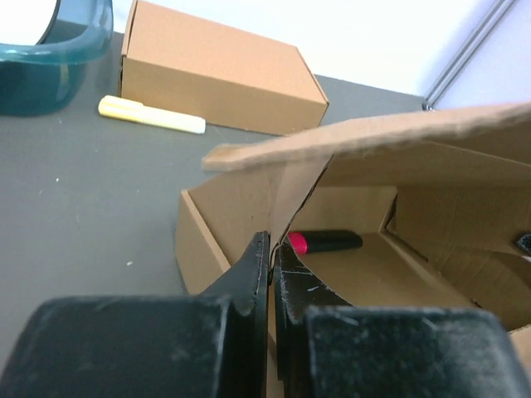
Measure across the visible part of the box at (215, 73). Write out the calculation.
Physical size: about 25.8 cm
Edges: (123, 46), (326, 107)
Size in the image = sqrt((326 - 123)^2 + (107 - 46)^2) = 212 px
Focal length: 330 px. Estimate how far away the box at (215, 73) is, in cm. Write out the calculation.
Distance = focal length * physical size / size in the image = 330 * 25.8 / 212 = 40.2 cm
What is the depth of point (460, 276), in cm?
31.9
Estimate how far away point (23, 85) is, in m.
0.292
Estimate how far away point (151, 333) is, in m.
0.032
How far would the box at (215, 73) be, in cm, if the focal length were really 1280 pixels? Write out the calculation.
Distance = focal length * physical size / size in the image = 1280 * 25.8 / 212 = 155.8 cm
